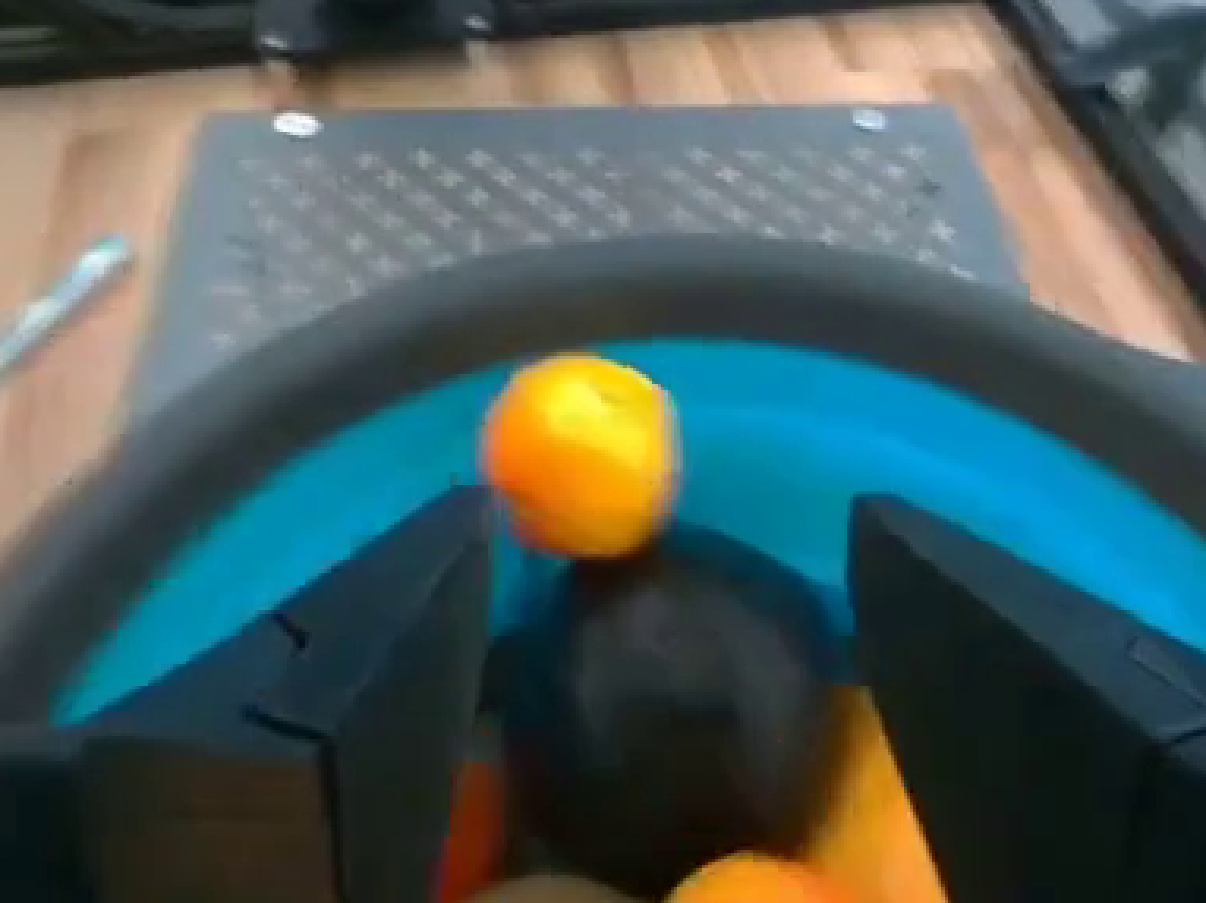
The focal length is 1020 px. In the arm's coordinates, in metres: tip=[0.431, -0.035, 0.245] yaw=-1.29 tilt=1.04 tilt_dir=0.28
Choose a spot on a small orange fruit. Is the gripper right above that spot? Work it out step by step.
Small orange fruit: pixel (577, 489)
Spot straight below the gripper: (667, 670)
Offset right in the image ≈ -0.012 m
Offset up in the image ≈ 0.019 m
Image right, in the arm's axes = (cos(yaw), sin(yaw)) = (cos(-1.29), sin(-1.29)) = (0.277, -0.961)
Image up, in the arm's axes = (-sin(yaw), cos(yaw)) = (0.961, 0.277)
Move = offset right × image right + offset up × image up = -0.012 × (0.277, -0.961) + 0.019 × (0.961, 0.277) = (0.015, 0.017) m
Goal = tip + move = (0.431, -0.035) + (0.015, 0.017) = (0.446, -0.018) m
Length of the move = √(0.015² + 0.017²) = 0.023 m
Lined up (within 0.02 m)? 0.023 ≥ 0.02, so no
